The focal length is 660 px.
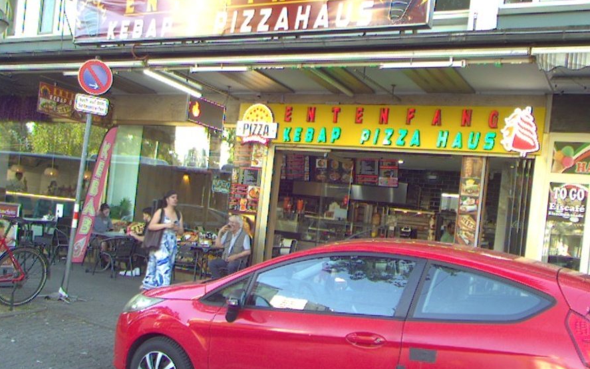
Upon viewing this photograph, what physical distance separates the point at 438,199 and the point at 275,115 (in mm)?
6152

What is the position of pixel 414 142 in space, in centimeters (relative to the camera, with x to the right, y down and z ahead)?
(179, -60, 996)

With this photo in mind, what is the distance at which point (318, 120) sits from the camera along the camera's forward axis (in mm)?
10794

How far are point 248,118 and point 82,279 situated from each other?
3830mm

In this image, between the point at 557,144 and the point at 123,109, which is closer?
the point at 557,144

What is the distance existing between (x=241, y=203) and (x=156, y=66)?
281 cm

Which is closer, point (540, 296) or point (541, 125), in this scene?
point (540, 296)

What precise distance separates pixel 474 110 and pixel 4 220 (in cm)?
684

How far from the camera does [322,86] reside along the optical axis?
10507mm

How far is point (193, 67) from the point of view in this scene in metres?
9.61

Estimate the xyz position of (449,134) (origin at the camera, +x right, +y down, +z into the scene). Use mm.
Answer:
(2249, -690, 9738)

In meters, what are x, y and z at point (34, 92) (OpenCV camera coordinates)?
(-5.51, -1.86, 13.81)

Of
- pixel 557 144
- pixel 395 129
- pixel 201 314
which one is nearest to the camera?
pixel 201 314

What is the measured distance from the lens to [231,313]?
437 cm

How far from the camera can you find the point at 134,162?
43.3ft

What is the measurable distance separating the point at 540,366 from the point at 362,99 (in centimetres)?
729

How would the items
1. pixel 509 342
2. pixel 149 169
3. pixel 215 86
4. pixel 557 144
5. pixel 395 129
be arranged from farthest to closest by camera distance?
pixel 149 169 → pixel 215 86 → pixel 395 129 → pixel 557 144 → pixel 509 342

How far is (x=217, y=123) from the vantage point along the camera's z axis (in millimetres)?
11000

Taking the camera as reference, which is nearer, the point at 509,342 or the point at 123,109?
the point at 509,342

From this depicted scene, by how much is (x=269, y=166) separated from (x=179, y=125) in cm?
210

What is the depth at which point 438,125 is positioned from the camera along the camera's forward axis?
32.3 feet

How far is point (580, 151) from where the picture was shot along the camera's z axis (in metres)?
8.99

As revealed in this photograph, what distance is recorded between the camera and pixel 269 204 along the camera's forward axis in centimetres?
1118
